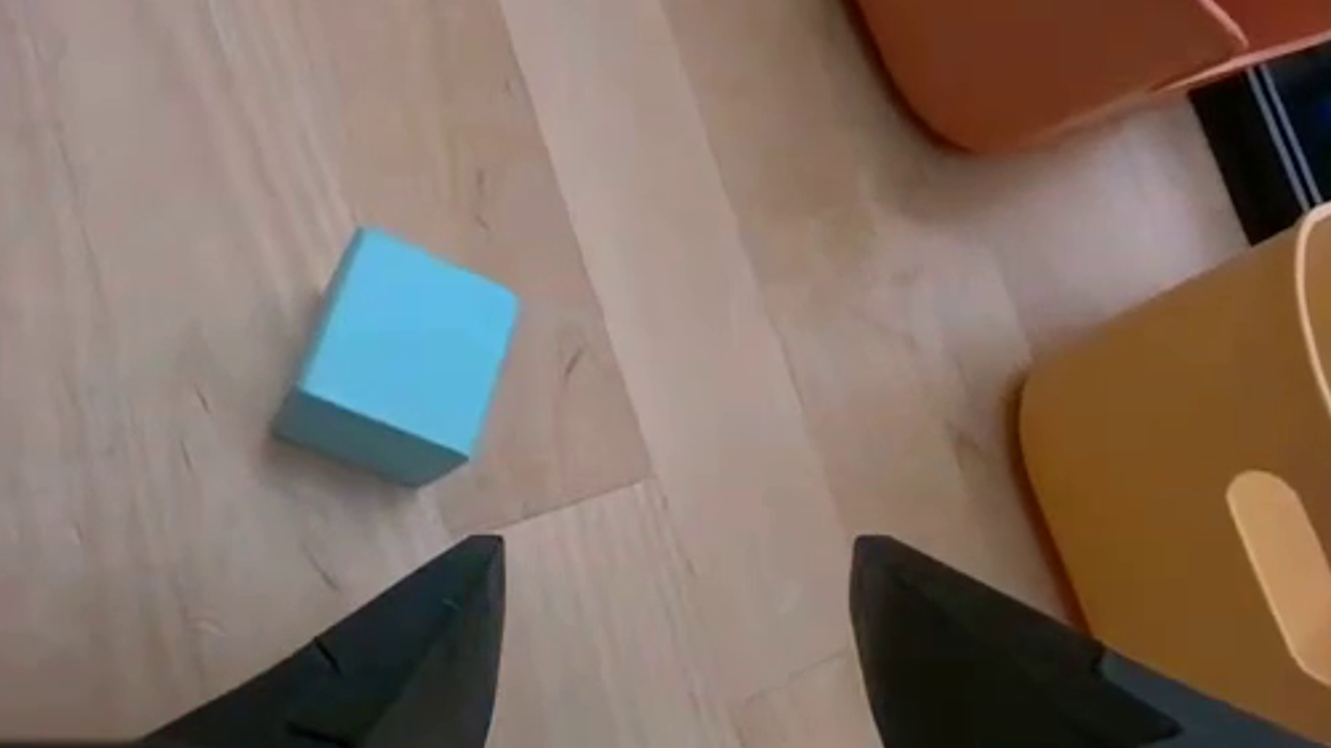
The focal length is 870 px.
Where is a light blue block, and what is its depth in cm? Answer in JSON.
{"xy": [387, 403], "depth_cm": 13.3}
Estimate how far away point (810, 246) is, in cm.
22.4
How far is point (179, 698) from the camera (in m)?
0.136
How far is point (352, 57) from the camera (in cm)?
17.7
